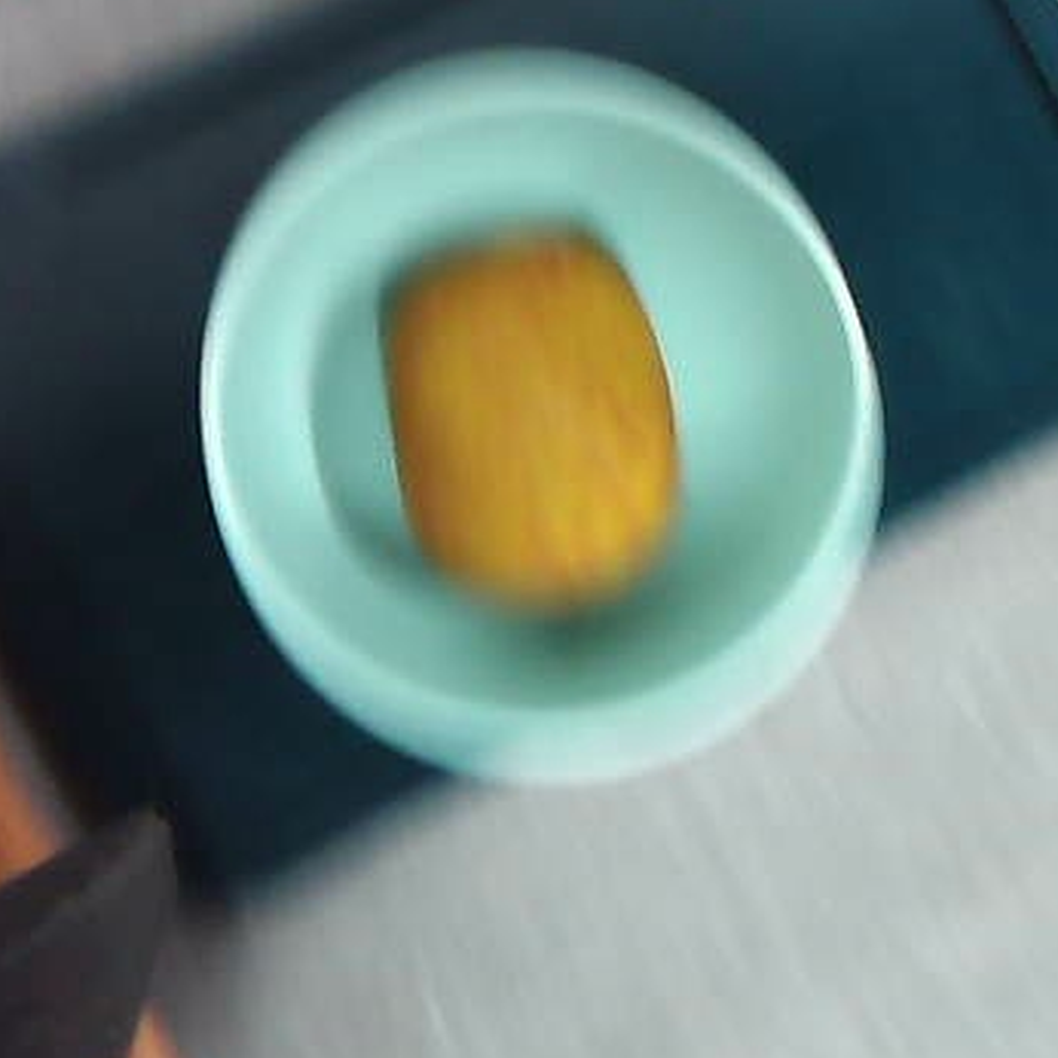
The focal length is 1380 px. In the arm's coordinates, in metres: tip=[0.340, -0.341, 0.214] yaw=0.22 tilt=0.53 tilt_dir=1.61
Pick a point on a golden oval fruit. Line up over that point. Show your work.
Golden oval fruit: at (530, 417)
Going straight down, the gripper lands at: (610, 780)
Error right in the picture ≈ -0.017 m
Error up in the picture ≈ 0.069 m
Picture right, in the arm's axes = (cos(yaw), sin(yaw)) = (cos(0.22), sin(0.22)) = (0.976, 0.218)
Picture up, in the arm's axes = (-sin(yaw), cos(yaw)) = (-0.218, 0.976)
Move = error right * picture right + error up * picture up = -0.017 * (0.976, 0.218) + 0.069 * (-0.218, 0.976) = (-0.032, 0.064) m
Goal = tip + move = (0.340, -0.341) + (-0.032, 0.064) = (0.308, -0.277) m
Distance to move = sqrt((-0.032)^2 + 0.064^2) = 0.072 m
Lined up before the move (within 0.02 m)? 0.072 >= 0.02, so no
